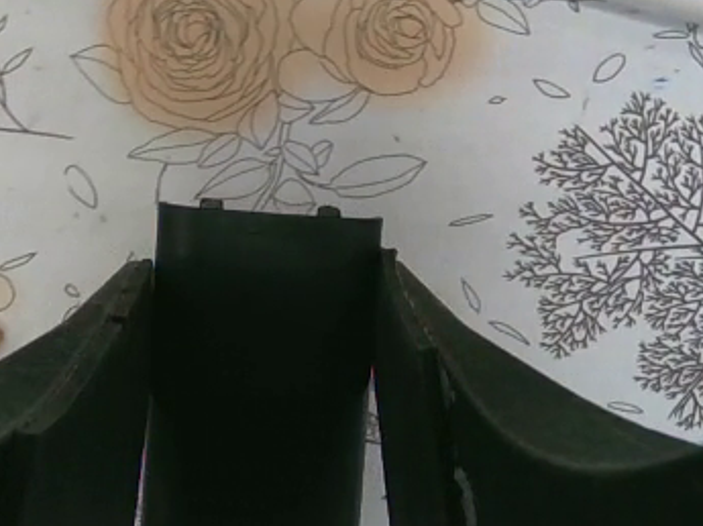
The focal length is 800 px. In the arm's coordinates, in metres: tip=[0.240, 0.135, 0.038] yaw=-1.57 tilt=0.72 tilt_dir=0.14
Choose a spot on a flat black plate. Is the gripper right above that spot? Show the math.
Flat black plate: pixel (261, 402)
Spot straight below the gripper: (266, 281)
Error right in the picture: about 0.001 m
Error up in the picture: about -0.018 m
Picture right, in the arm's axes = (cos(yaw), sin(yaw)) = (cos(-1.57), sin(-1.57)) = (0.001, -1.000)
Picture up, in the arm's axes = (-sin(yaw), cos(yaw)) = (1.000, 0.001)
Move = error right * picture right + error up * picture up = 0.001 * (0.001, -1.000) + (-0.018) * (1.000, 0.001) = (-0.018, -0.001) m
Target = tip + move = (0.240, 0.135) + (-0.018, -0.001) = (0.222, 0.134) m
Length of the move = sqrt((-0.018)^2 + (-0.001)^2) = 0.018 m
Lined up (within 0.02 m)? 0.018 < 0.02, so yes
